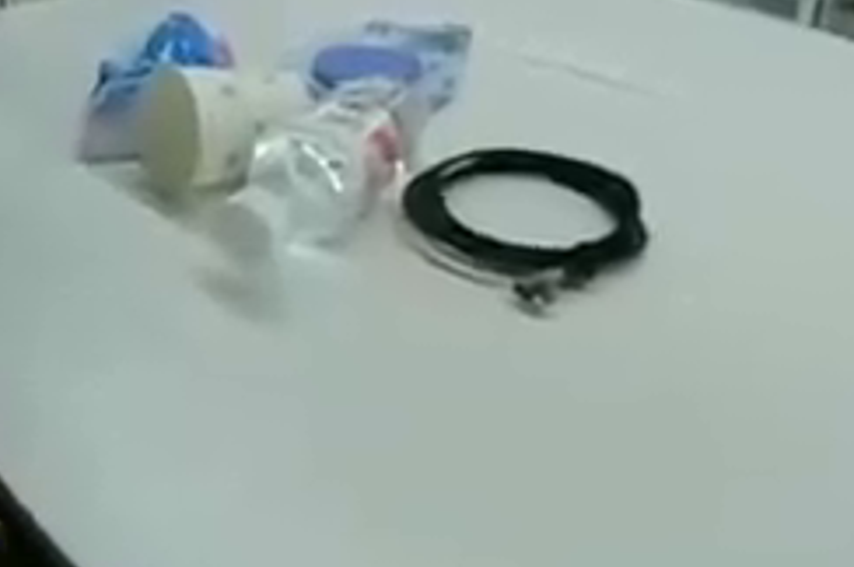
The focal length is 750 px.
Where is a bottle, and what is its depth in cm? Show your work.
Pixel: (323, 169)
Edges: (269, 134), (369, 212)
Apparent span = sqrt((369 - 269)^2 + (212 - 134)^2) = 127 px
Real span: about 6.1 cm
Distance from the camera = focal length * real span / apparent span = 750 * 6.1 / 127 = 36.0 cm
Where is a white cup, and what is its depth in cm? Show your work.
Pixel: (201, 117)
Edges: (222, 71), (222, 183)
Apparent span = 183 - 71 = 112 px
Real span: about 5.9 cm
Distance from the camera = focal length * real span / apparent span = 750 * 5.9 / 112 = 39.5 cm
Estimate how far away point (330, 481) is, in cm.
23.3
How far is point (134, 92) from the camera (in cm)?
42.5
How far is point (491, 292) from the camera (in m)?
0.342
